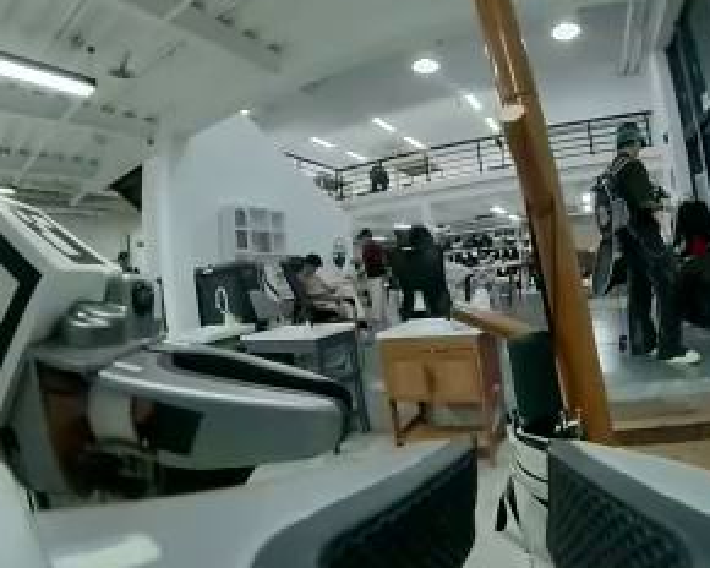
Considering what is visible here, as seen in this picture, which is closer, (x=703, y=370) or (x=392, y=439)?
(x=703, y=370)

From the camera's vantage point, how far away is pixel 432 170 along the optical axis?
5.977 meters

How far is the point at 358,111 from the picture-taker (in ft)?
18.851

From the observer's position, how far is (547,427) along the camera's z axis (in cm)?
21.9

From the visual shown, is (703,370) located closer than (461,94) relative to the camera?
Yes

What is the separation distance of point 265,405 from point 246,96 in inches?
133.86

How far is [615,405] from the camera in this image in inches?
62.43

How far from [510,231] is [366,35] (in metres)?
4.373

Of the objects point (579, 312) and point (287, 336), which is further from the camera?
point (287, 336)

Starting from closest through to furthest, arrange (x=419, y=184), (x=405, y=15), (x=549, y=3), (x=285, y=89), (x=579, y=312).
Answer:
(x=579, y=312)
(x=549, y=3)
(x=405, y=15)
(x=285, y=89)
(x=419, y=184)

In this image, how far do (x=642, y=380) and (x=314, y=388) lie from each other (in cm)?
217.6

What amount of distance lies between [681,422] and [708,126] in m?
4.451

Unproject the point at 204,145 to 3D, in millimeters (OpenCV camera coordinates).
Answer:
(-1900, -1615, 4621)

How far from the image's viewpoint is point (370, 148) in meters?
6.169

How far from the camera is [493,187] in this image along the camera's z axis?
5.570 m

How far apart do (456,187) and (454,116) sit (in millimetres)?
1156

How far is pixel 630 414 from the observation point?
1.443 meters

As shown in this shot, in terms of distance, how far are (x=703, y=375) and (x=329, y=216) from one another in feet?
18.764

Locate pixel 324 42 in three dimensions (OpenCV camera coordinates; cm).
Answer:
(-32.2, -167.5, 247.7)

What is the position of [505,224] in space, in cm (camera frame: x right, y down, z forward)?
(242.5, -100.7, 575.4)

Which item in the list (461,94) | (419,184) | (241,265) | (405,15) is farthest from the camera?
(419,184)

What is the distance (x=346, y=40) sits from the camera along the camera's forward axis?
2.366 metres

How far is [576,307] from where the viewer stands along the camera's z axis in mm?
230
